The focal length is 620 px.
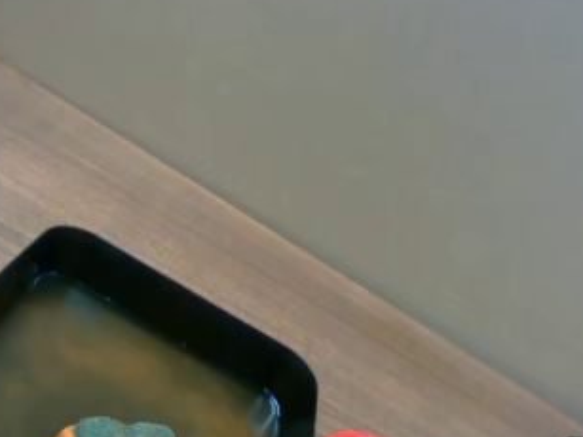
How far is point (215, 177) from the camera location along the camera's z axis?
62.5 centimetres

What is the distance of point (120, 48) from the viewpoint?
58.8cm

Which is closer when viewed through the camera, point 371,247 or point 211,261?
point 211,261

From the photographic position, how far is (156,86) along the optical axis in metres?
0.60

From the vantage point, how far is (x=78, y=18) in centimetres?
58.1

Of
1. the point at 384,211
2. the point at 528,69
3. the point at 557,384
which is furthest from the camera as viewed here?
the point at 557,384

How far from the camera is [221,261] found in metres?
0.53

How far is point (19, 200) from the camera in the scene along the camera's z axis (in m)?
0.43

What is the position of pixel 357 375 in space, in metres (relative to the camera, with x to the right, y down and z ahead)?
(0.054, 0.128, 0.502)

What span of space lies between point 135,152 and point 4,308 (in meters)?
0.30

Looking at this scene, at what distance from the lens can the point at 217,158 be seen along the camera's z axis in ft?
2.02

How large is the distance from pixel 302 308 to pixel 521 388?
0.948 ft

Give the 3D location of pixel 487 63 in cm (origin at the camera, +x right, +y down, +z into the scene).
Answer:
(17.0, -13.5, 56.0)

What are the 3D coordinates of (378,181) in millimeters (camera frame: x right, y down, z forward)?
(83, -35, 608)

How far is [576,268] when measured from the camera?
2.031 ft

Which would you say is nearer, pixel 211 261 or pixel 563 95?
pixel 211 261

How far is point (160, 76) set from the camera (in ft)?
1.95

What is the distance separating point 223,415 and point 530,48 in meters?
0.41

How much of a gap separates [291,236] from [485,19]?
266 millimetres

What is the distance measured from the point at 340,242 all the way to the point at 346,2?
0.23 meters

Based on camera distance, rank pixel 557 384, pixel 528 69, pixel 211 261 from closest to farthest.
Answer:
pixel 211 261 → pixel 528 69 → pixel 557 384

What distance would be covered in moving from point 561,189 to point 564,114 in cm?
6.9
